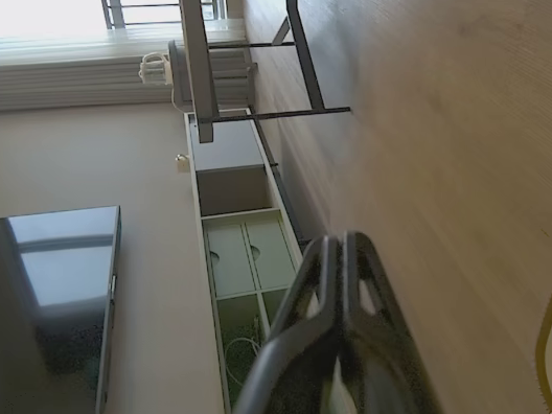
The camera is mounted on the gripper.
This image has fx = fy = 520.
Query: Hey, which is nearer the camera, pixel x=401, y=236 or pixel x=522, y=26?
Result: Pixel x=522, y=26
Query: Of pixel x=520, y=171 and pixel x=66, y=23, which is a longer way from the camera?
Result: Pixel x=66, y=23
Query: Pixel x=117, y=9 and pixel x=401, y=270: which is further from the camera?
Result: Pixel x=117, y=9
